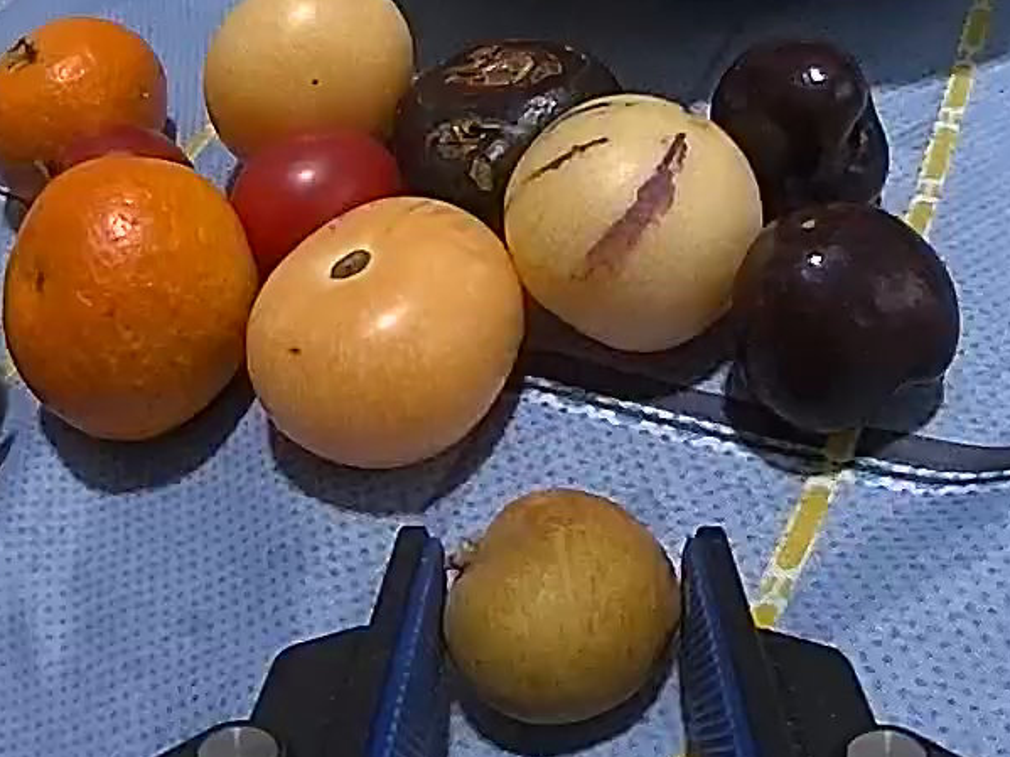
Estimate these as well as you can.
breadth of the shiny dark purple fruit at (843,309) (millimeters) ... 32
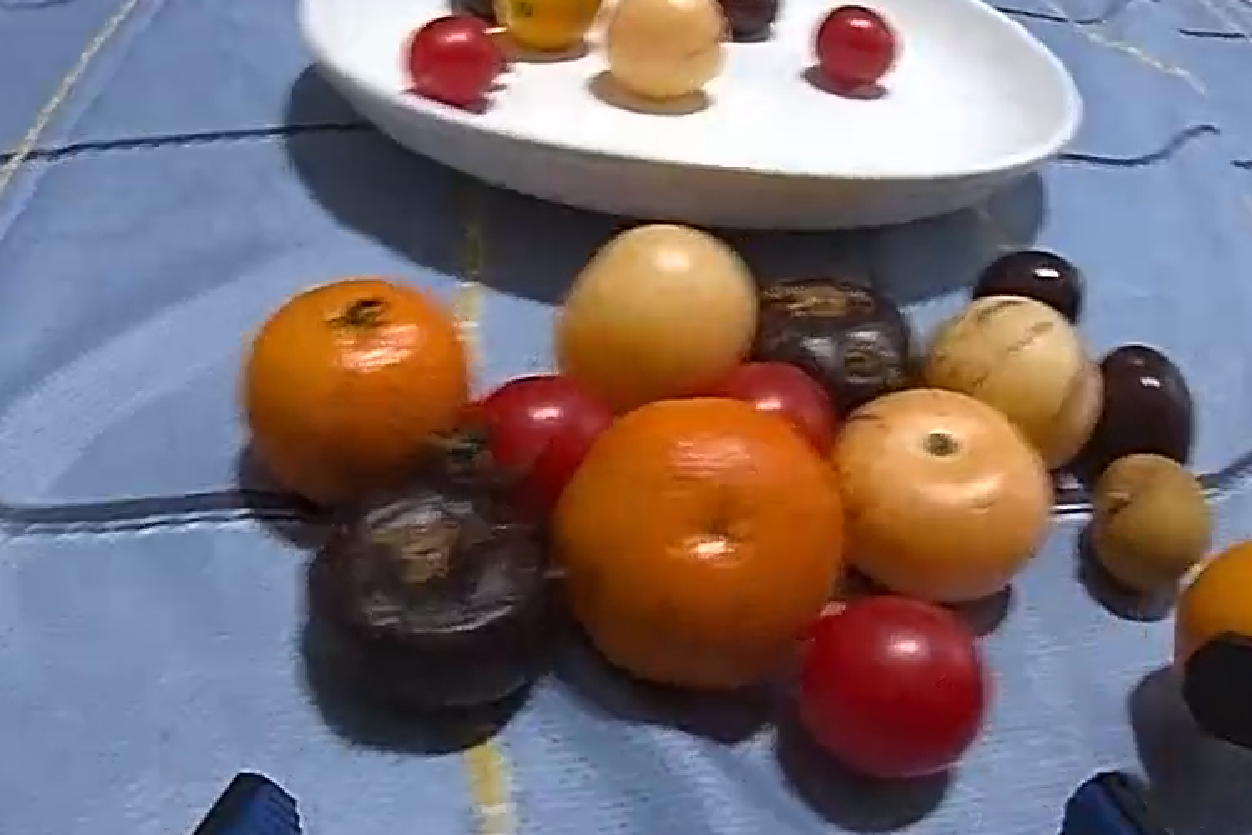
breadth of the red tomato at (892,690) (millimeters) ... 30
